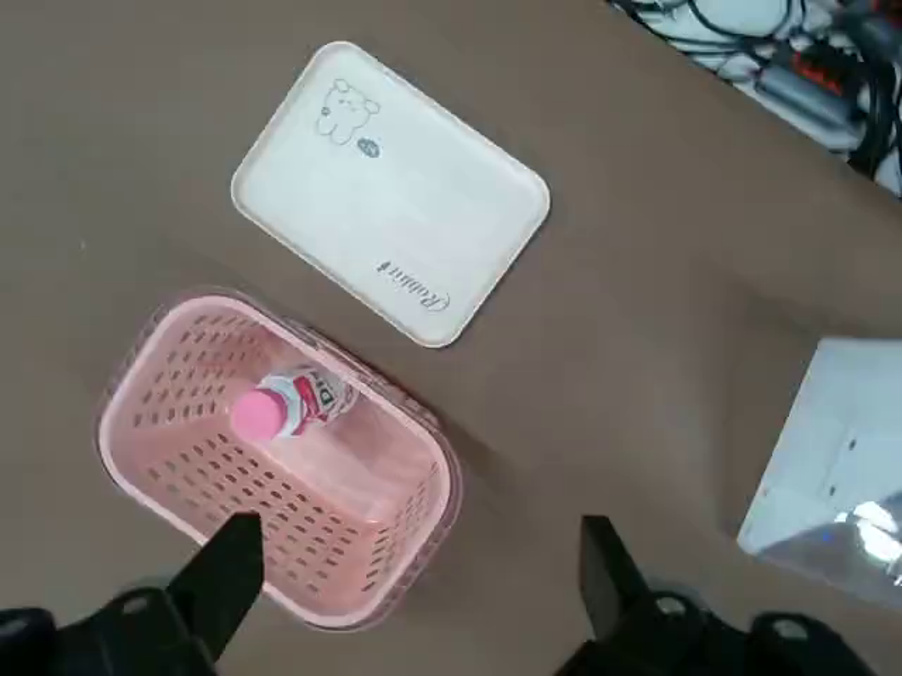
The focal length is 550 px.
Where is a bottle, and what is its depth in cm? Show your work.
Position in the image: (302, 397)
Edges: (284, 374), (301, 433)
Span in pixels = sqrt((301 - 284)^2 + (433 - 374)^2) = 61 px
Actual span: about 5.2 cm
Depth = focal length * actual span / span in pixels = 550 * 5.2 / 61 = 46.9 cm
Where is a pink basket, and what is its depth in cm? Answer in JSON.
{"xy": [355, 496], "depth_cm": 61.7}
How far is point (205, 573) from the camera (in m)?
0.11
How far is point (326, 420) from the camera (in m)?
0.52
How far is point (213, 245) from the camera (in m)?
0.62
